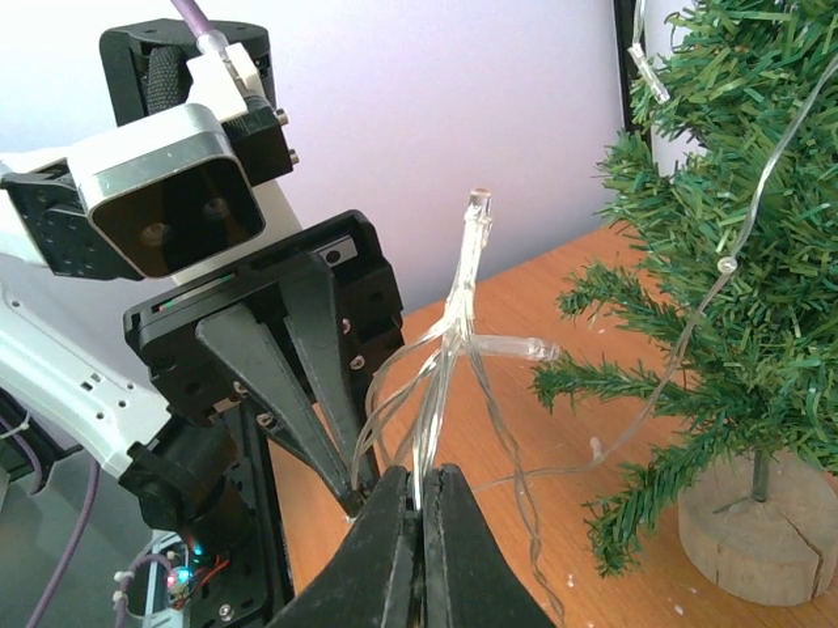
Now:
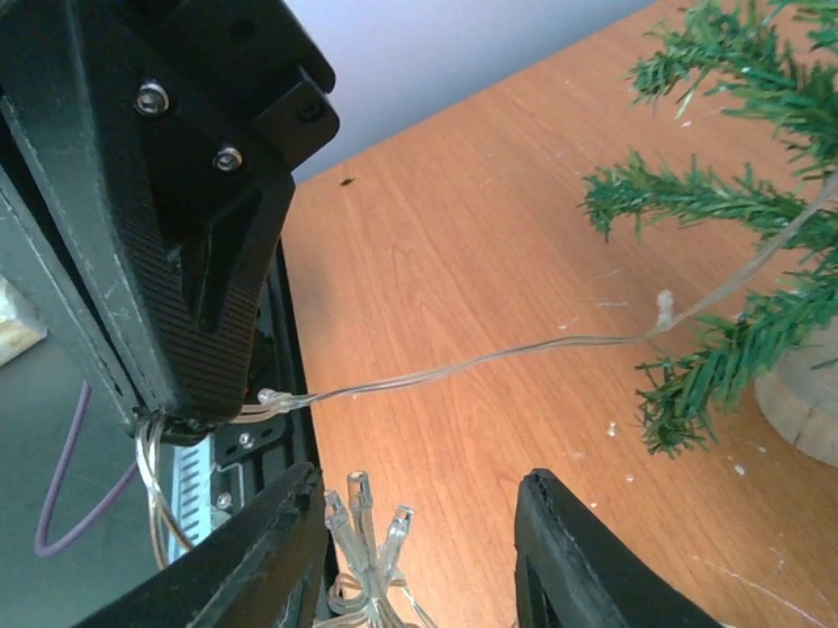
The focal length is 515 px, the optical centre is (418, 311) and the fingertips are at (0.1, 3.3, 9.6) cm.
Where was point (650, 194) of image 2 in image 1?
[578, 379]
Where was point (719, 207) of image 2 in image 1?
[624, 387]
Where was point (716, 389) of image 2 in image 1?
[641, 518]
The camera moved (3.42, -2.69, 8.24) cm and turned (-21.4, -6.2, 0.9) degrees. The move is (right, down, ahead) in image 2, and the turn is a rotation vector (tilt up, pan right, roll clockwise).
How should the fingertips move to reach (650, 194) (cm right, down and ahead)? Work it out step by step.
Same point in image 1: (578, 379)
Lens distortion: small, but the shift is too small to rely on once the turn is undone
Estimated depth: about 23.9 cm
Right of the camera: about 10.9 cm
Down from the camera: about -5.5 cm
Offset = (right, down, depth) - fingertips = (10.9, -5.5, 23.9) - (0.1, 3.3, 9.6) = (10.8, -8.8, 14.3) cm
Would closing now pinch that exact spot? no
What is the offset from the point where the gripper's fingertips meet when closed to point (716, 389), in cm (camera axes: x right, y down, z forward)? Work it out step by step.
Same point in image 1: (641, 518)
Lens distortion: small
Corrected for the turn = (641, 518) rotated by (21.4, 6.2, -0.9) degrees = (693, 317)
Disparity in y = 317 - 389 = -72 px
Pixels from centre = 317 - 311 = 6 px
Depth = (focal length * move down - pixels from centre * move ahead) / disparity = (515 * (-2.69) - 6 * 8.24) / (-72) = (-1385.35 - 49.44) / (-72) = -1434.79 / (-72) = 19.9 cm
Right of the camera = (x - centre x) * depth / focal length = (716 - 418) * 19.9 / 515 = 11.5 cm
Down from the camera = (y - centre y) * depth / focal length = (389 - 311) * 19.9 / 515 = 3.0 cm
Offset = (right, down, depth) - fingertips = (11.5, 3.0, 19.9) - (0.1, 3.3, 9.6) = (11.4, -0.3, 10.3) cm
Would closing now pinch that exact spot? no
